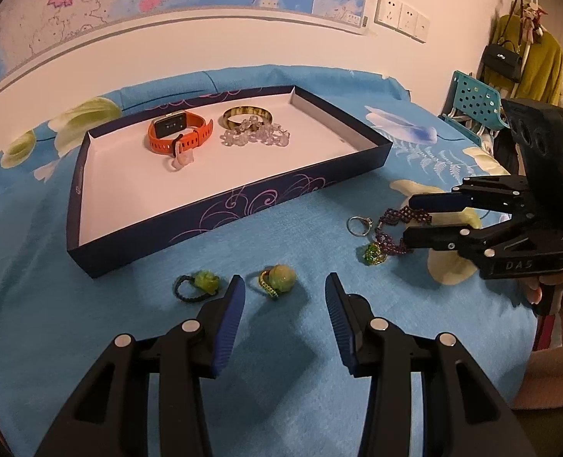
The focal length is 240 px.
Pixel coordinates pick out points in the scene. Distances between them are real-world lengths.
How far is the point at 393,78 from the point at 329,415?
70.5 cm

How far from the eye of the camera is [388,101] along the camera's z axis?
17.31 inches

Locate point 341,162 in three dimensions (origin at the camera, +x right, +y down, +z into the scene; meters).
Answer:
(0.050, -0.055, 0.190)

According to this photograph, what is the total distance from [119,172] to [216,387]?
8.08 inches

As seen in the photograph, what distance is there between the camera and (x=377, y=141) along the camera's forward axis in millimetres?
237

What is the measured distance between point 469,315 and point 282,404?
15.2cm

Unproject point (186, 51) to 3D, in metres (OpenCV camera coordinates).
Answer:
(-0.144, -0.264, 0.261)

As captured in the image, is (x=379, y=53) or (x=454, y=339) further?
(x=379, y=53)

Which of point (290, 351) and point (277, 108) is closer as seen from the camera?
point (290, 351)

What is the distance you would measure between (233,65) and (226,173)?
0.248 metres

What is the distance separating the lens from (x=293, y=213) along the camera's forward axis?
181 mm

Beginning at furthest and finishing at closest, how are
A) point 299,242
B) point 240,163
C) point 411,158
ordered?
point 411,158 > point 240,163 > point 299,242

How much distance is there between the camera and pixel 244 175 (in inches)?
7.97

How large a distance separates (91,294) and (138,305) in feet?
0.127

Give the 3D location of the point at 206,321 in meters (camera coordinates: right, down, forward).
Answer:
(-0.029, 0.036, 0.084)

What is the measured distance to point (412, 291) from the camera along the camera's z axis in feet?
0.478

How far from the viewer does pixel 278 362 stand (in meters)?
0.111

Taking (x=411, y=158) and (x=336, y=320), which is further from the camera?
(x=411, y=158)

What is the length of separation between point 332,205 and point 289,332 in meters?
0.109

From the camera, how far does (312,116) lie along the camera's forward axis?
0.303 m

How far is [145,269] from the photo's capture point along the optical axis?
13.3cm

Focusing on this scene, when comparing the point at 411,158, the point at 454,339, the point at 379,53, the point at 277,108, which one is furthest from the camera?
the point at 379,53

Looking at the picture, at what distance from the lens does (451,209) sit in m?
0.173
